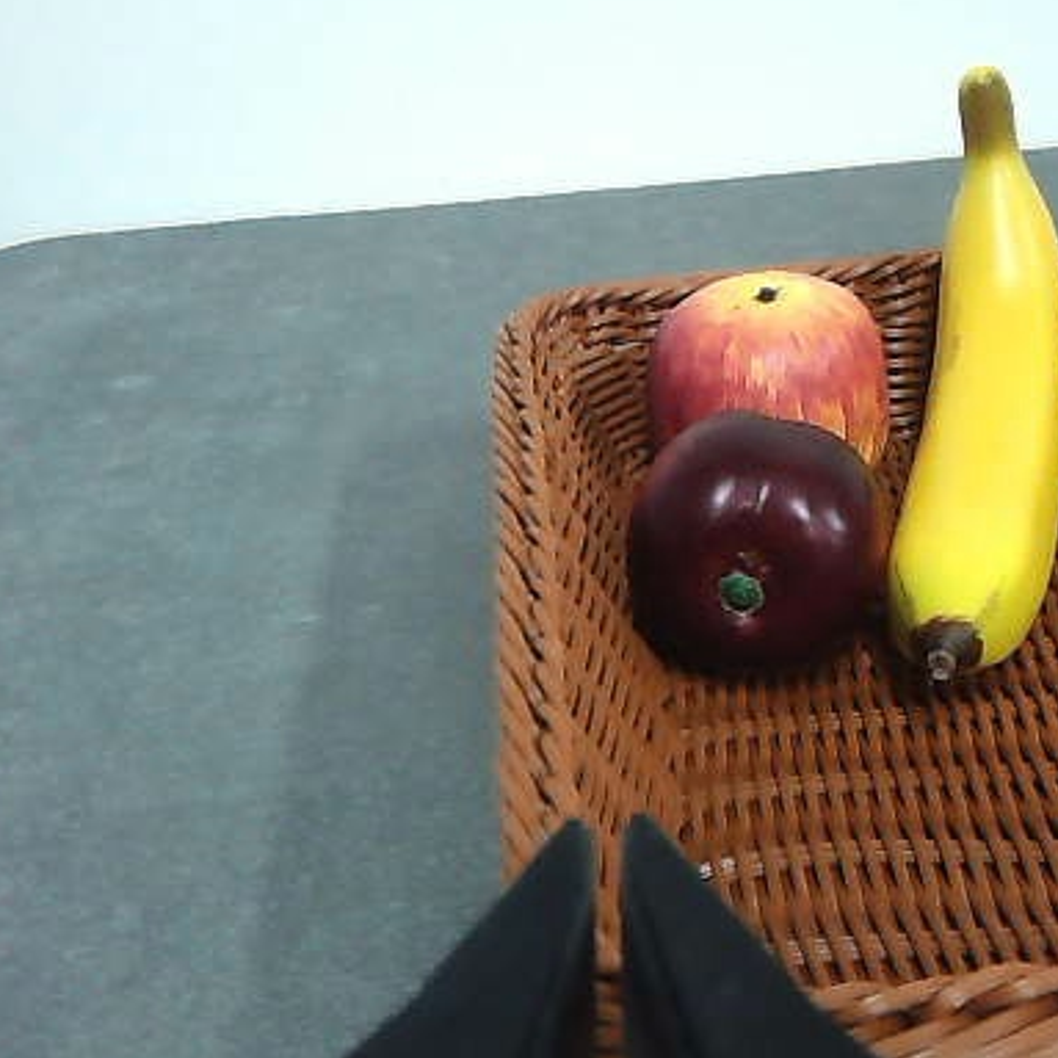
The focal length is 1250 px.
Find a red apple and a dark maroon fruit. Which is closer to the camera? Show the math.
Red apple: at (769, 343), depth ≈ 33.3 cm
Dark maroon fruit: at (749, 551), depth ≈ 28.7 cm
Depths: 28.7 < 33.3
Closer to the camera: dark maroon fruit
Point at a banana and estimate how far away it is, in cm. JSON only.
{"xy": [970, 553], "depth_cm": 28.7}
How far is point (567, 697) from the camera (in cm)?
23.9
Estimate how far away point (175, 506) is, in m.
0.425
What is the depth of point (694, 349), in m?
0.342
